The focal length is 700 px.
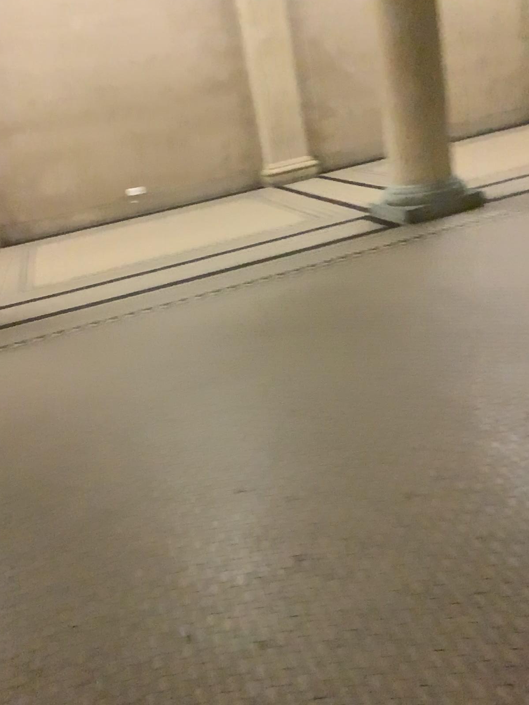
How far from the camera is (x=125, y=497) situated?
2.64m

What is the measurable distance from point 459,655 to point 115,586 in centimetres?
103

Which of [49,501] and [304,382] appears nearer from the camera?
[49,501]

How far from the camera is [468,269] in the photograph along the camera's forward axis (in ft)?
14.4

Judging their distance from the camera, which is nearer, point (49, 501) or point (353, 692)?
point (353, 692)

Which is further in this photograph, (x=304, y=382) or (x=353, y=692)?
(x=304, y=382)

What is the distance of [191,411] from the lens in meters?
3.23

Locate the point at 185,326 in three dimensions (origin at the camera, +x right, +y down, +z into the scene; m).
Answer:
(-0.50, -0.17, 4.41)

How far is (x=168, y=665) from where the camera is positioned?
1837mm

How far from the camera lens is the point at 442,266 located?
454cm

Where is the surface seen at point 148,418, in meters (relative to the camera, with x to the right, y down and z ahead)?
(-0.53, 0.30, 3.25)

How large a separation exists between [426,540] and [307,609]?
16.8 inches

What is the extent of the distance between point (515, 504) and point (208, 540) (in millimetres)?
972

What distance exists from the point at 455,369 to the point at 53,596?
6.19 ft

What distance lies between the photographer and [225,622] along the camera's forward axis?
1939 millimetres

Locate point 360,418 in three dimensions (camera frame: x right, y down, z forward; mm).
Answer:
(389, 268, 2868)

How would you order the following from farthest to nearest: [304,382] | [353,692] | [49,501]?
[304,382] > [49,501] > [353,692]

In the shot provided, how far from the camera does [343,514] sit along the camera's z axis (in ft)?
7.56

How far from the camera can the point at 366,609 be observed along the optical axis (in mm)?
1896

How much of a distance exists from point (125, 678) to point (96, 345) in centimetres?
279

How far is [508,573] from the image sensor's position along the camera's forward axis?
1.92 m

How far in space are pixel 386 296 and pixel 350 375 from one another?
1.10 m

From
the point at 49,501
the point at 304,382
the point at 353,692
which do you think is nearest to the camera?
the point at 353,692
